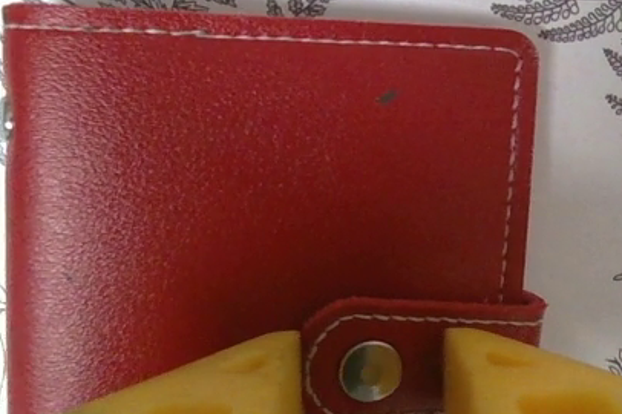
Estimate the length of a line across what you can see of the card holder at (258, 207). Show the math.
True span ≈ 8.0 cm
Edge pixels: (6, 242), (523, 270)
Span in the image = √((523 − 6)² + (270 − 242)²) = 518 px
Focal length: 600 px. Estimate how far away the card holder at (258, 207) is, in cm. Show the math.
Depth = focal length × true span / span in the image = 600 × 8.0 / 518 = 9.3 cm
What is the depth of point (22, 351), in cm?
9.0
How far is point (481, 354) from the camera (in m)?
0.08
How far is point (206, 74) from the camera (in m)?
0.09
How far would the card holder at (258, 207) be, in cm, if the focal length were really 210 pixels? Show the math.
Depth = focal length × true span / span in the image = 210 × 8.0 / 518 = 3.2 cm
